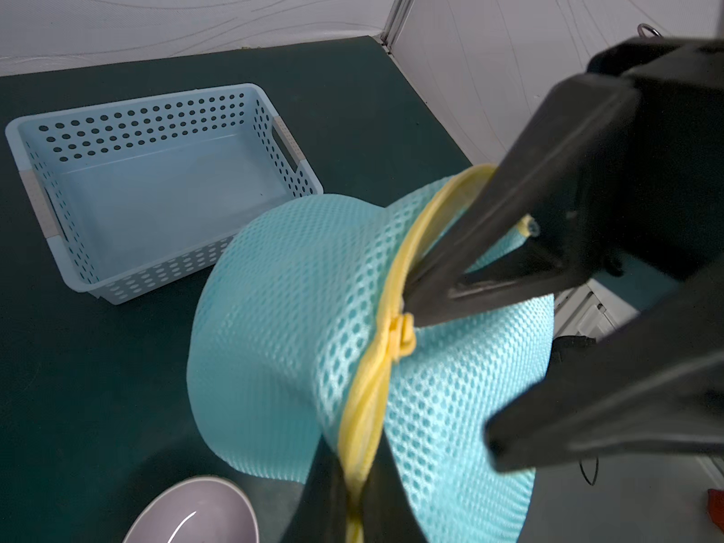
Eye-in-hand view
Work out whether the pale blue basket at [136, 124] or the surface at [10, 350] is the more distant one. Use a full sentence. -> Between the pale blue basket at [136, 124] and the surface at [10, 350], the one lying at greater depth is the pale blue basket at [136, 124].
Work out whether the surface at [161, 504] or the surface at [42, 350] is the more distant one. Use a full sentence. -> Between the surface at [161, 504] and the surface at [42, 350], the one lying at greater depth is the surface at [42, 350].
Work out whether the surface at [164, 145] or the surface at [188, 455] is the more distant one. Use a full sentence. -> Between the surface at [164, 145] and the surface at [188, 455], the one lying at greater depth is the surface at [164, 145].
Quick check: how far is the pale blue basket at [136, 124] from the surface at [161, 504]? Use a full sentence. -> The estimated distance from the surface at [161, 504] to the pale blue basket at [136, 124] is 0.415 meters.
